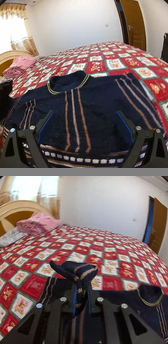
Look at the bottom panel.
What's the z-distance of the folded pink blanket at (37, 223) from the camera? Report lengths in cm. 70.6 cm
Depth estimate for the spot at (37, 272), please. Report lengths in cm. 27.2 cm
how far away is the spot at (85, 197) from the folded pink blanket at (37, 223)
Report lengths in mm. 1470 mm
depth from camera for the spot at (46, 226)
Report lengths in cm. 78.2 cm
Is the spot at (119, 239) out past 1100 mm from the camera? No
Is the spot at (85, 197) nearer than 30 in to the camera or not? No
